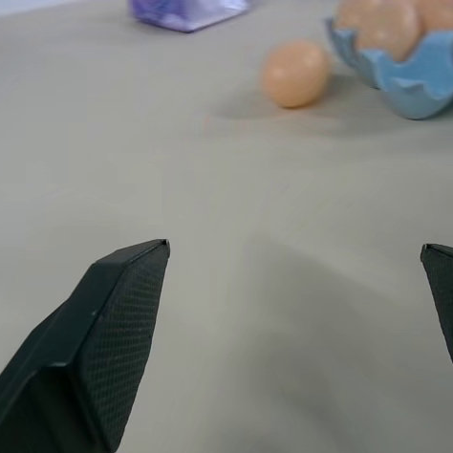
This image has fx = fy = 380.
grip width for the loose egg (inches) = 1.8
